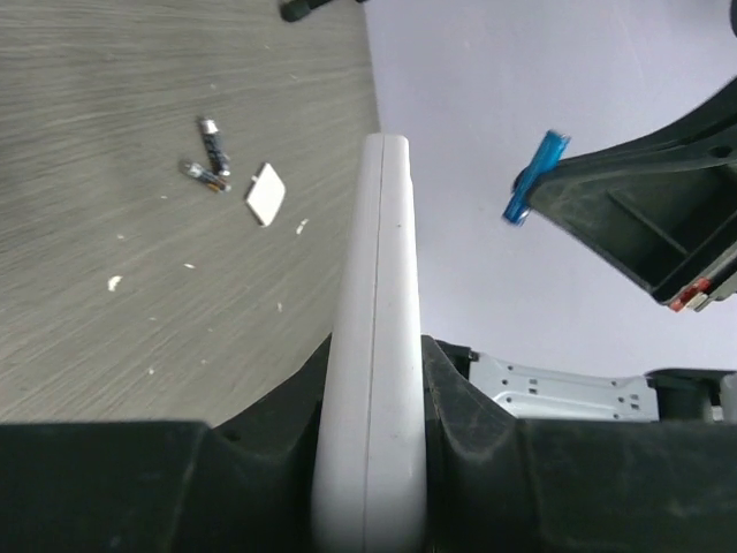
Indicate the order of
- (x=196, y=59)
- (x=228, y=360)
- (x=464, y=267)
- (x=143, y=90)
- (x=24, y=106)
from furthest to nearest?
(x=464, y=267) → (x=228, y=360) → (x=196, y=59) → (x=143, y=90) → (x=24, y=106)

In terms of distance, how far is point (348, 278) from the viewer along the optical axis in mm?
103

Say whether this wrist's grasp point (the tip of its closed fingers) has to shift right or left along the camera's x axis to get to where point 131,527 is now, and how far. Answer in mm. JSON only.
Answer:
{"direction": "left", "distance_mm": 16}

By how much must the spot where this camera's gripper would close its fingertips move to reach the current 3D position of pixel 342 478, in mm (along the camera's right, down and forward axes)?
(-6, 8, -82)

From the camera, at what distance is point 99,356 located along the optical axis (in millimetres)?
285

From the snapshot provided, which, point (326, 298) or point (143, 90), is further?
point (326, 298)

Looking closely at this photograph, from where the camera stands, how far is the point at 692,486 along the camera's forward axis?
0.101ft

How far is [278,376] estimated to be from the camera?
0.461 m

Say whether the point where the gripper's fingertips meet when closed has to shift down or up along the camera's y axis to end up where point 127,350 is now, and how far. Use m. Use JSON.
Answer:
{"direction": "down", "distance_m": 0.026}

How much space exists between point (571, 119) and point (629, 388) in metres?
0.376

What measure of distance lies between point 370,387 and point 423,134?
71.0cm

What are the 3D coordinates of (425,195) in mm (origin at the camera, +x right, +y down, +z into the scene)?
(91, -128, 787)

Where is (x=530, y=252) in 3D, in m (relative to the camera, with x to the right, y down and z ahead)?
(0.255, -0.037, 0.774)

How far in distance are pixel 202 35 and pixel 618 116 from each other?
54.6cm

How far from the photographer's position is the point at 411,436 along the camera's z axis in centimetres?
7.2

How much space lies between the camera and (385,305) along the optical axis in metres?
0.094

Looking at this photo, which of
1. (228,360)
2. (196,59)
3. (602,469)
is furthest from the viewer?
(228,360)

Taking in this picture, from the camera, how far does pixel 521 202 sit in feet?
0.712

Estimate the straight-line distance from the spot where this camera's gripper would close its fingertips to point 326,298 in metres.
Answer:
0.412

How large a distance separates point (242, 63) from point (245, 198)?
0.366ft

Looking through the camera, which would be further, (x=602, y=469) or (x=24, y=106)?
(x=24, y=106)

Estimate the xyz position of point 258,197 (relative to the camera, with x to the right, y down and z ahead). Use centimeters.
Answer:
(-9.3, -6.7, 42.9)

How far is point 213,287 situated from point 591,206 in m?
0.273

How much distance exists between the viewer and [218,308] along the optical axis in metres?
0.382

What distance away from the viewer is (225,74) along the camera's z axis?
1.288 ft

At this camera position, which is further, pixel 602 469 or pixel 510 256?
pixel 510 256

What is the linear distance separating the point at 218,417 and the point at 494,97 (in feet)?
1.836
